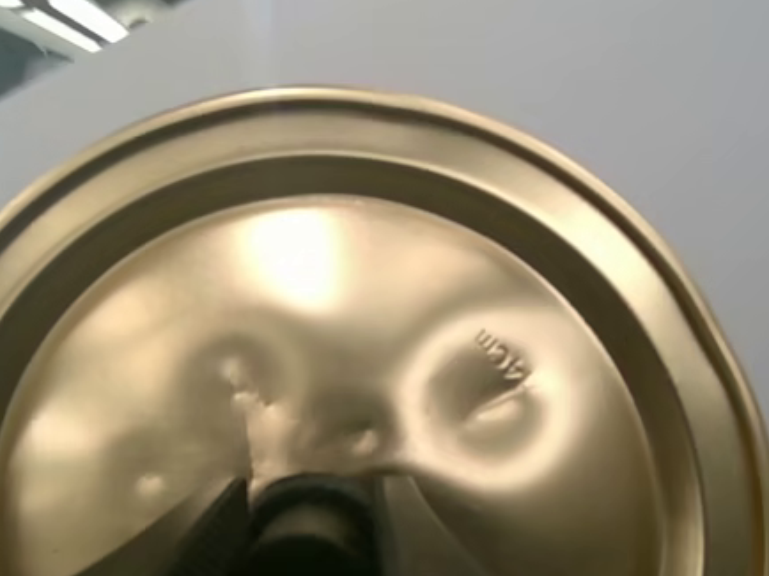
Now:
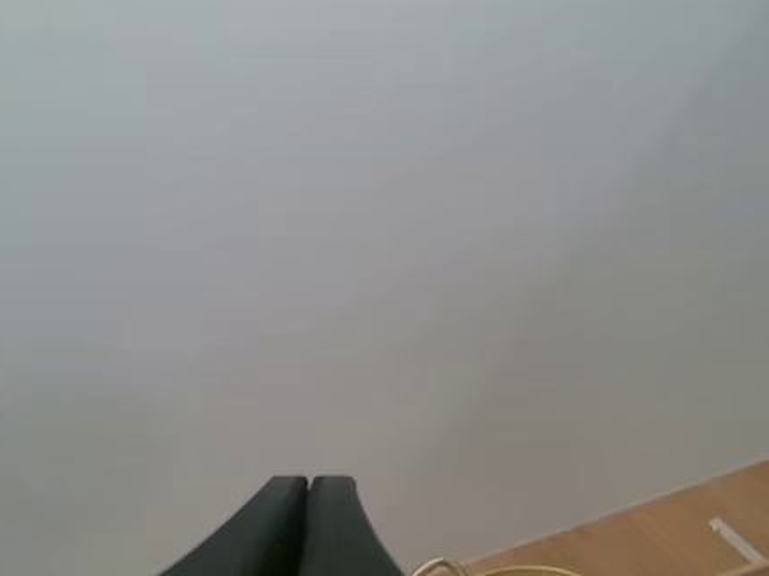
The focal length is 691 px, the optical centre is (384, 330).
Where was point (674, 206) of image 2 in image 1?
out of view
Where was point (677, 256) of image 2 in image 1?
out of view
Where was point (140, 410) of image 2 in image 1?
out of view
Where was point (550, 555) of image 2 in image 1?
out of view
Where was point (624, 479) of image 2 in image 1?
out of view
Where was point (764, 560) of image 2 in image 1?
out of view
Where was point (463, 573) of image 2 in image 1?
out of view
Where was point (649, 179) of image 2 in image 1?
out of view
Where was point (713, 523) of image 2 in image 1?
out of view
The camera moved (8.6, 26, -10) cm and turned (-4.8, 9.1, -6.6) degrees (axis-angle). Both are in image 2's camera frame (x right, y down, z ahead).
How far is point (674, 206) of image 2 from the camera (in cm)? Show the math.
In image 1: out of view, so can't triangulate
Depth by eye ≈ 60.9 cm
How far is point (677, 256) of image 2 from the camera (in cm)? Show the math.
In image 1: out of view, so can't triangulate
Depth by eye ≈ 62.7 cm
